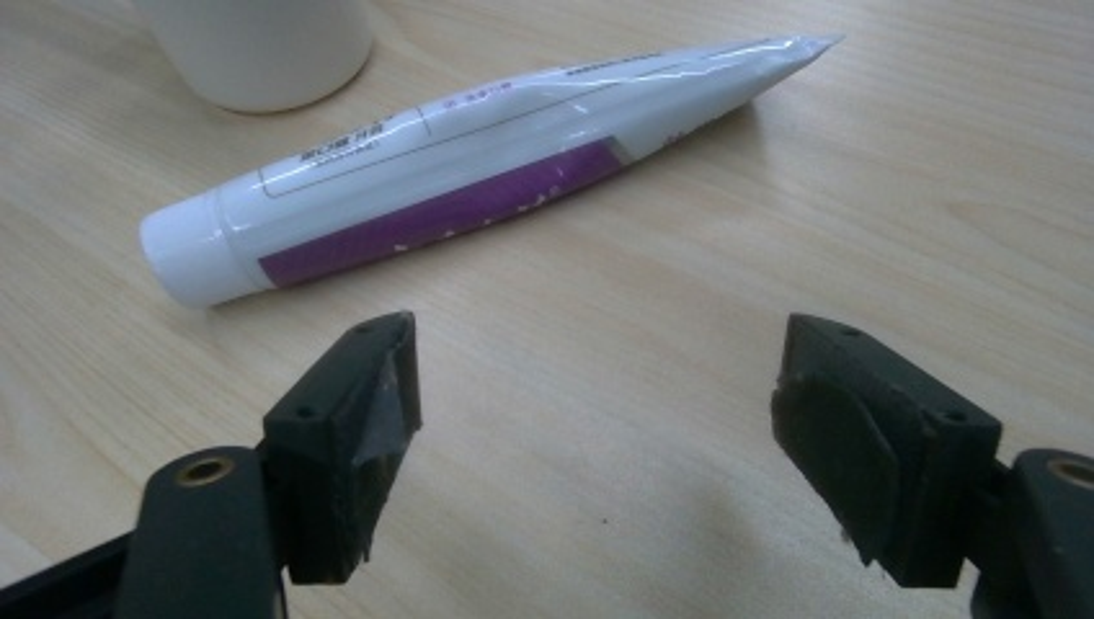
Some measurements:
Question: If this image were projected onto a thin translucent screen, which side of the tube @ [460, 161] would the white cup @ [264, 55] seem to be on, left or right, to someone standing beside the projector?
Answer: left

Question: After rotating the image 180 degrees, would the white cup @ [264, 55] be shown lower than the tube @ [460, 161]?
Answer: yes

Question: Suppose you tipped the photo onto its side so its top edge faced right. Which of the white cup @ [264, 55] or the tube @ [460, 161] would sit nearer the left edge?
Answer: the tube

Question: To shrink the gap between the tube @ [460, 161] and the white cup @ [264, 55], which way in the picture should the tube @ [460, 161] be slid, left or right?
Answer: left

